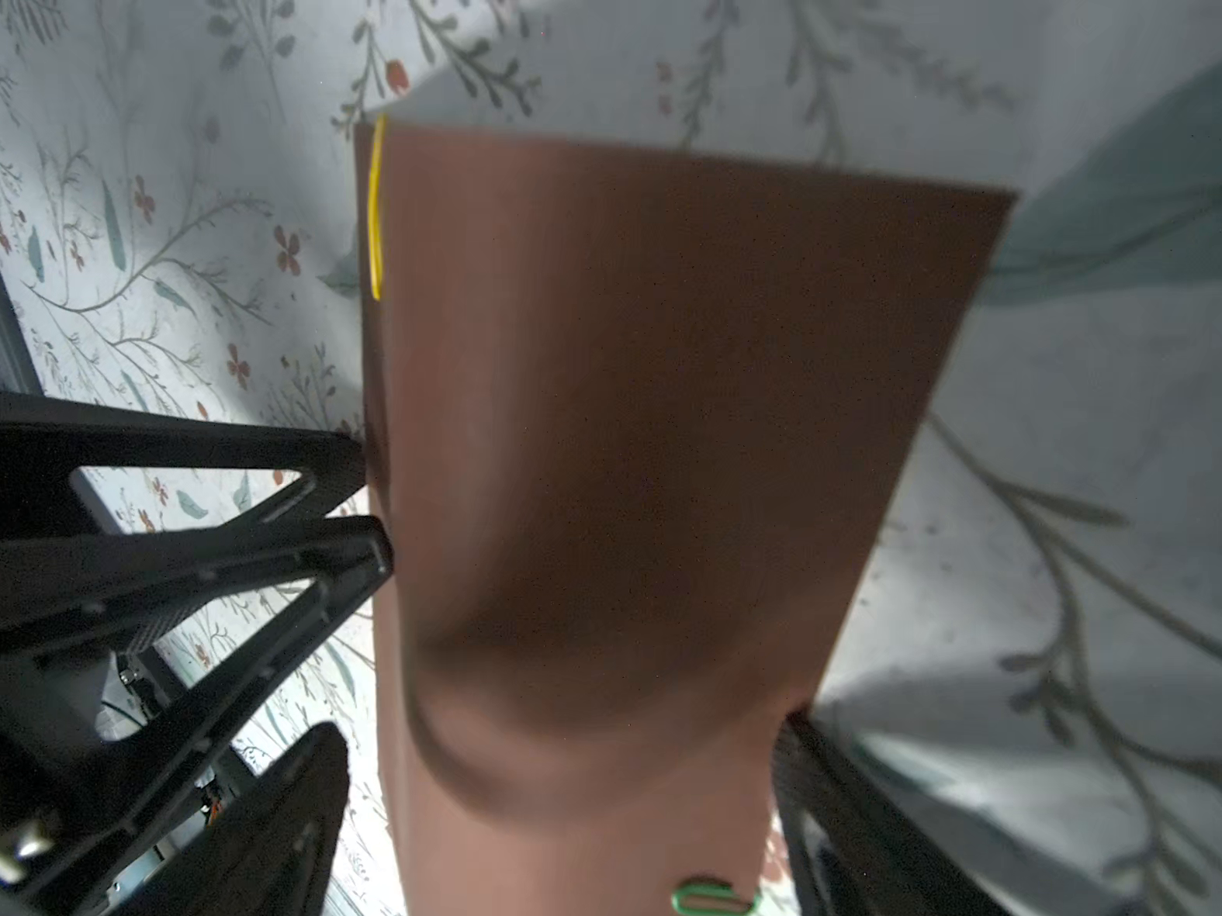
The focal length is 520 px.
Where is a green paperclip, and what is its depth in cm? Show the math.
Position in the image: (697, 890)
Opposite edges: (671, 897), (758, 903)
Size in the image = √((758 − 671)² + (903 − 897)²) = 87 px
Actual size ≈ 1.8 cm
Distance from the camera = focal length × actual size / size in the image = 520 × 1.8 / 87 = 10.8 cm
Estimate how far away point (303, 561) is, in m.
0.105
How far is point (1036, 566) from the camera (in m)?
0.065
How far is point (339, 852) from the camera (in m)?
0.264
